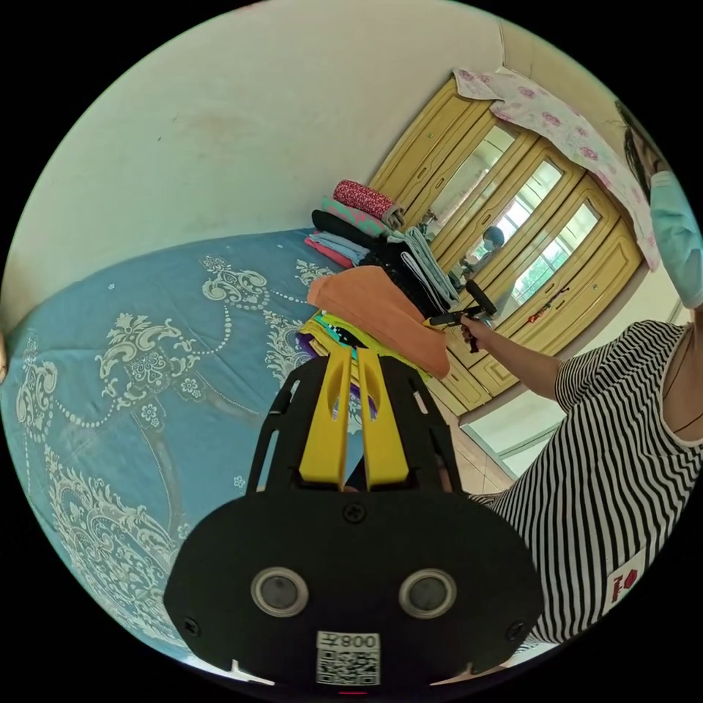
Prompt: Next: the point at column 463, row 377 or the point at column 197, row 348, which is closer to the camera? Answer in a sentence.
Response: I'd say the point at column 197, row 348.

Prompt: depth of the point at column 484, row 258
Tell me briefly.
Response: 123.3 centimetres.

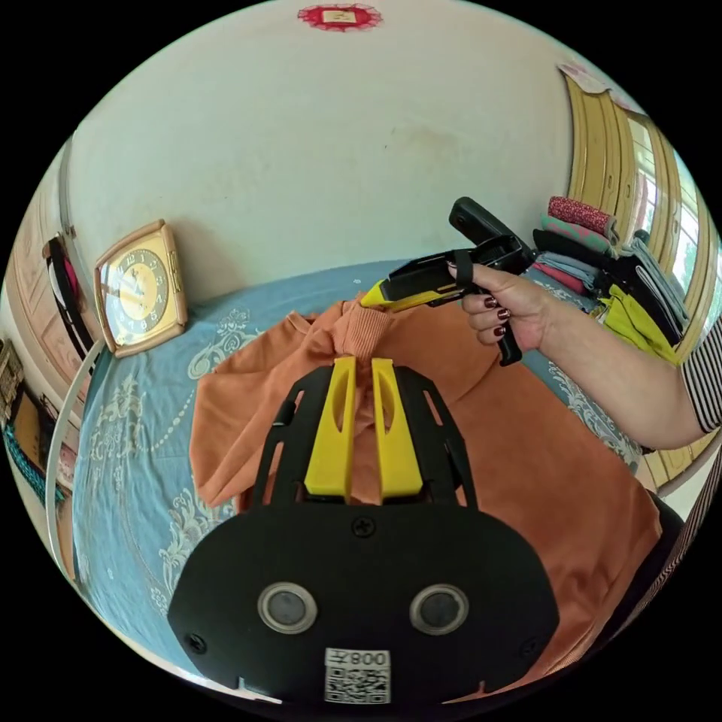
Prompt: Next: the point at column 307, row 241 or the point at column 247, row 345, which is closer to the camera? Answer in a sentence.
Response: I'd say the point at column 247, row 345.

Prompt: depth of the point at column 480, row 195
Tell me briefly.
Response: 69.7 centimetres.

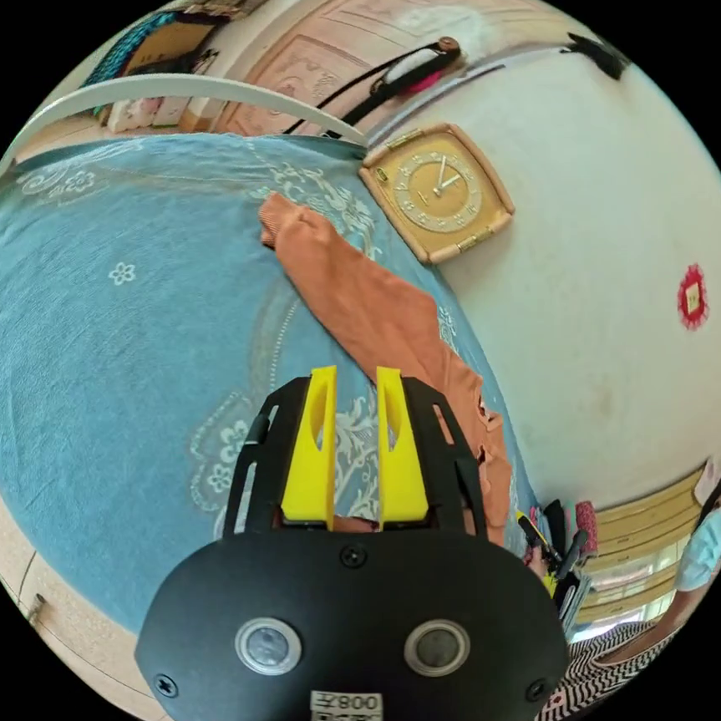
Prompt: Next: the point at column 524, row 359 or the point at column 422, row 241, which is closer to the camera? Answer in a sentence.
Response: I'd say the point at column 422, row 241.

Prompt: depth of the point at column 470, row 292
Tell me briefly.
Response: 86.6 centimetres.

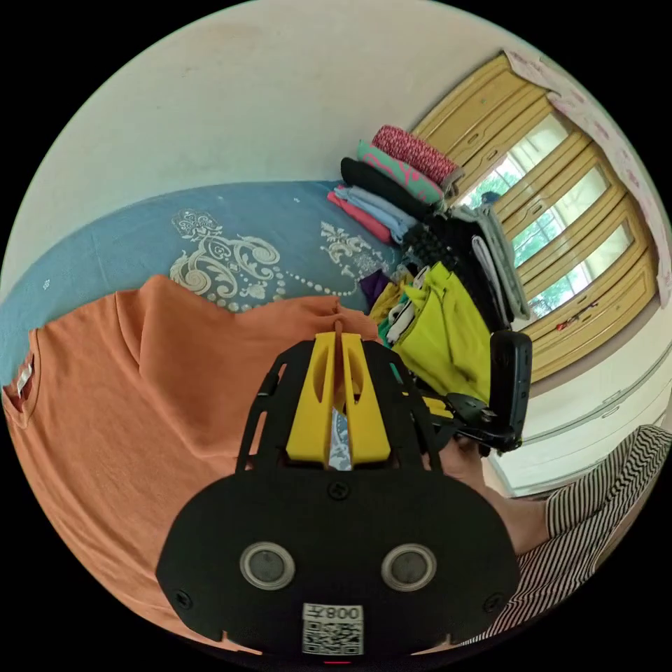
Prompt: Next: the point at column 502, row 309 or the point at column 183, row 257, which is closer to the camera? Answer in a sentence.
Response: I'd say the point at column 183, row 257.

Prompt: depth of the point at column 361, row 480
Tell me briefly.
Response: 5.0 centimetres.

